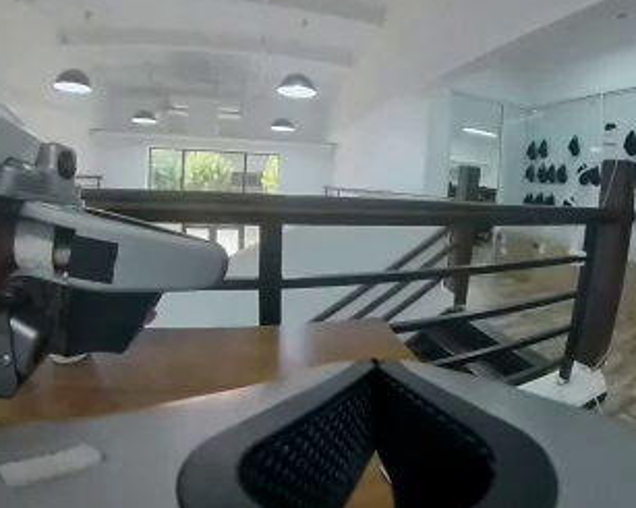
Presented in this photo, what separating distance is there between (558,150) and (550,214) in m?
2.987

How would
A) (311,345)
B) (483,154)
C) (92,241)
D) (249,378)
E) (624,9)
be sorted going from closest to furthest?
1. (92,241)
2. (249,378)
3. (311,345)
4. (624,9)
5. (483,154)

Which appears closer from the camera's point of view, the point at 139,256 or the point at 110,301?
the point at 139,256

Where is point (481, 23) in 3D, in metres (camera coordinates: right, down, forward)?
(1.195, -1.756, 1.784)

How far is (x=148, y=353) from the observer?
1.887 ft

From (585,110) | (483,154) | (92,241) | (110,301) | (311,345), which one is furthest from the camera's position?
(483,154)

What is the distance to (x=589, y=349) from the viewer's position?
1.217 meters

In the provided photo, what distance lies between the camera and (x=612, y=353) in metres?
1.535

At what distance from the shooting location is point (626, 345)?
1581 mm

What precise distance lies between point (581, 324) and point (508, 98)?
3.375 metres

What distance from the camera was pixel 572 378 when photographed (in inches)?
48.97

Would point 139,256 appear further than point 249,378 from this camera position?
No

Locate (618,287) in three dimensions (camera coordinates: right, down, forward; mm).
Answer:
(1484, 222, 1145)

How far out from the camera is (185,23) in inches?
159.69

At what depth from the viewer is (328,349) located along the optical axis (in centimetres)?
62.1

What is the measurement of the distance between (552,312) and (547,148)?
7.163 ft

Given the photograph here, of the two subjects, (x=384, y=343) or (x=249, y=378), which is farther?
(x=384, y=343)

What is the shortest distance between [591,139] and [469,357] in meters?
3.228

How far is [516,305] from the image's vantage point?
3.518ft

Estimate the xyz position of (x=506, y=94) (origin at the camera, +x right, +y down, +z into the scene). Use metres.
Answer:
(2.381, -2.042, 3.219)

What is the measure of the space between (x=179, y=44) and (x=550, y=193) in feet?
19.194

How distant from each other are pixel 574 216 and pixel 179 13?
538.7 cm

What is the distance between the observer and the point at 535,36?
1390mm
